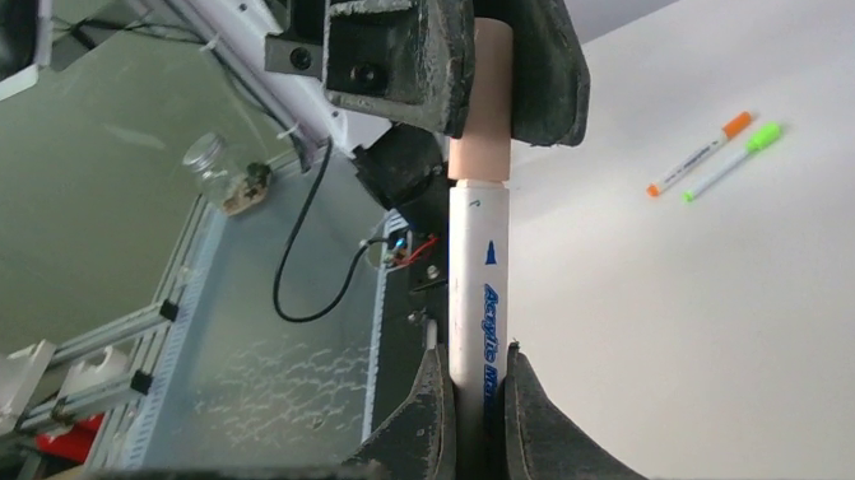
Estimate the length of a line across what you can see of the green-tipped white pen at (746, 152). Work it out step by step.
True span ~ 10.8 cm
Endpoints: (688, 202), (779, 125)
Span in the image = sqrt((779 - 688)**2 + (202 - 125)**2) = 119 px
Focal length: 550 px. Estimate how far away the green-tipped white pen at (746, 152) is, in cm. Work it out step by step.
Distance = focal length * true span / span in the image = 550 * 10.8 / 119 = 49.9 cm
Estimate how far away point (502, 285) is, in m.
0.115
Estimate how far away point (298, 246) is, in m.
0.773
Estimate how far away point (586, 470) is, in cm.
7.4
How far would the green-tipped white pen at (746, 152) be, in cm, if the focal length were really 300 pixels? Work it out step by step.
Distance = focal length * true span / span in the image = 300 * 10.8 / 119 = 27.2 cm
